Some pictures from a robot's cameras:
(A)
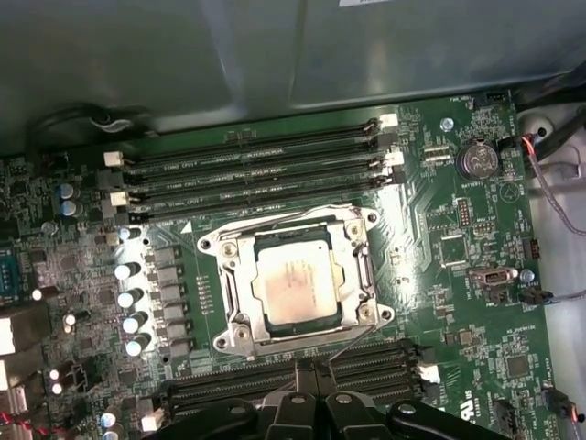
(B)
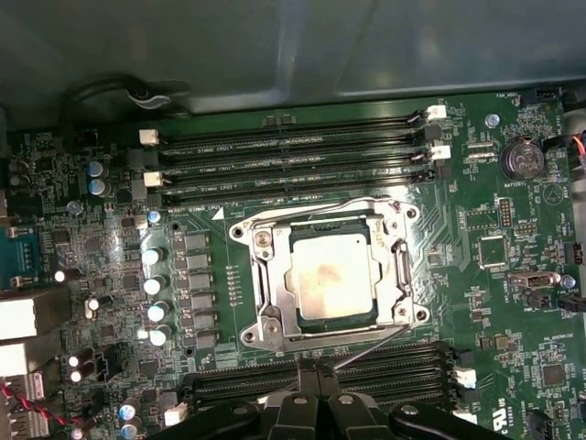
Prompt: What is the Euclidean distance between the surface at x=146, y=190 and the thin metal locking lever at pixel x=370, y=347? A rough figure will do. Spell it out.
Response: One hundred forty-three millimetres.

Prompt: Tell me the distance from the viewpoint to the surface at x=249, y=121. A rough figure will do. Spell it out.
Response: One hundred ninety-one millimetres.

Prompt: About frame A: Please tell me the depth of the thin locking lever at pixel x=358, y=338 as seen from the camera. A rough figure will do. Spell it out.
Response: Two hundred four millimetres.

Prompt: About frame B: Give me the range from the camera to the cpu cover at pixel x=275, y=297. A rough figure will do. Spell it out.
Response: One hundred eighty-seven millimetres.

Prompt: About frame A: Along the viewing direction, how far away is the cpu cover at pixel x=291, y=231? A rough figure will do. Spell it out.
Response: One hundred ninety-nine millimetres.

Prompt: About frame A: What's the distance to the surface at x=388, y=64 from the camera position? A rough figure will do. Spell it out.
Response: One hundred fifty-six millimetres.

